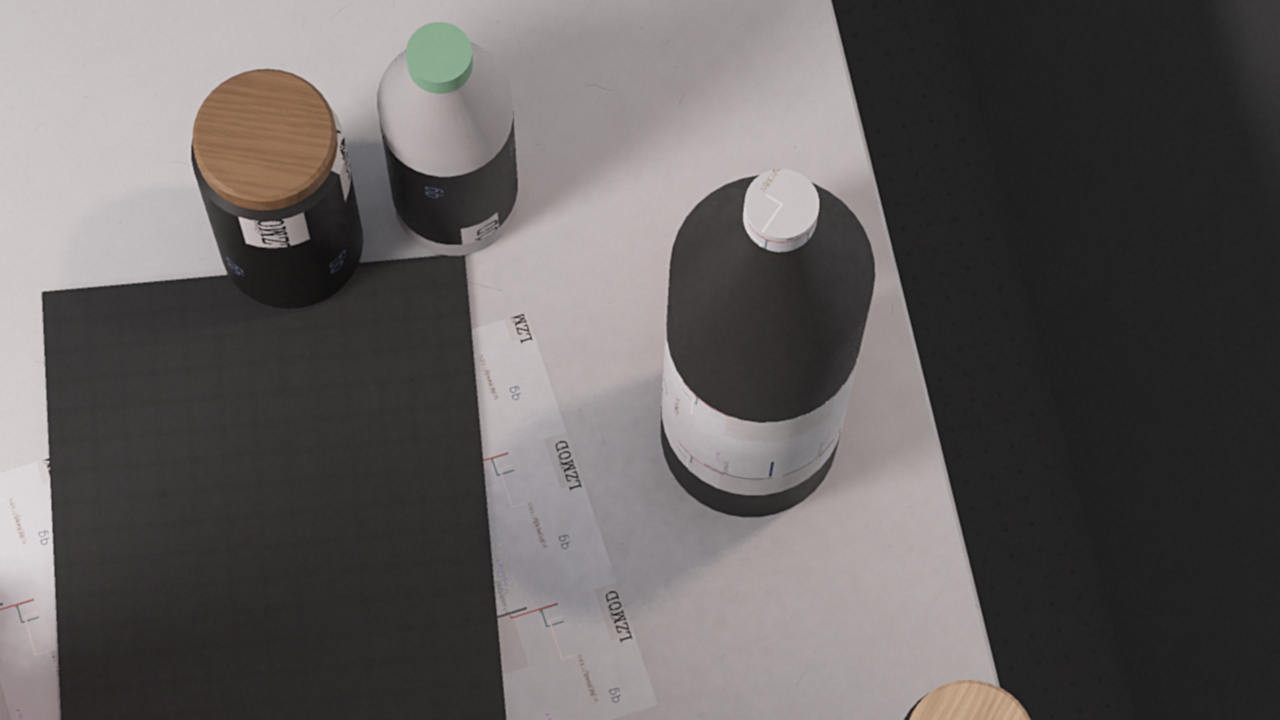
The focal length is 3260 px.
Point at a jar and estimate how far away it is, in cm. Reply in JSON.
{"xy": [277, 188], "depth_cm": 148.8}
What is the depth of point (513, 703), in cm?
156.5
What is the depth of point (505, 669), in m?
1.571
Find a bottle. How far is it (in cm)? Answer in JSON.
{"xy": [762, 341], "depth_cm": 136.6}
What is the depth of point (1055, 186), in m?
2.432
